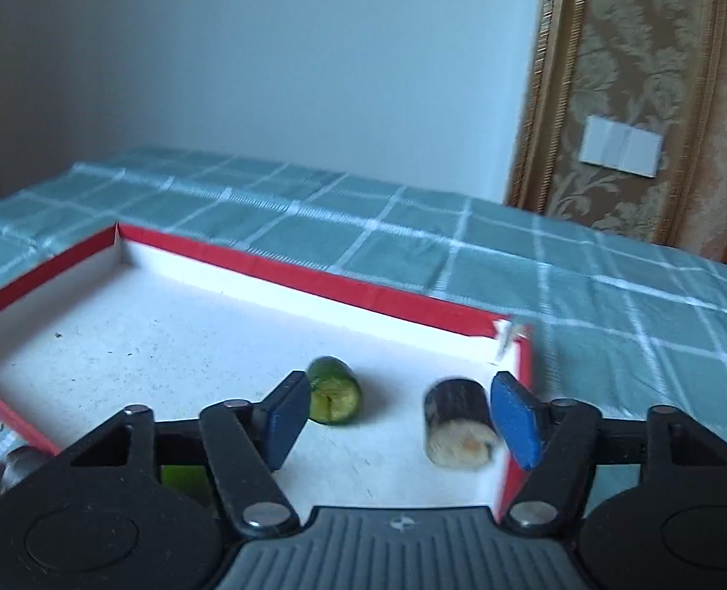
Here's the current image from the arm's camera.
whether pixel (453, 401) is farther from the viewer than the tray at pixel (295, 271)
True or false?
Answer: false
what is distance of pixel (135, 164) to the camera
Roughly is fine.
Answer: Maybe 60 cm.
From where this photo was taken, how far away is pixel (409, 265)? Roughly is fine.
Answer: Estimated at 40 cm.
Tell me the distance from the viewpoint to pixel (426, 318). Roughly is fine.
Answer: Around 29 cm.
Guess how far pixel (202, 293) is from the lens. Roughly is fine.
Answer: Roughly 32 cm from the viewpoint.
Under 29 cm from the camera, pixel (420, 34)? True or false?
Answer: false
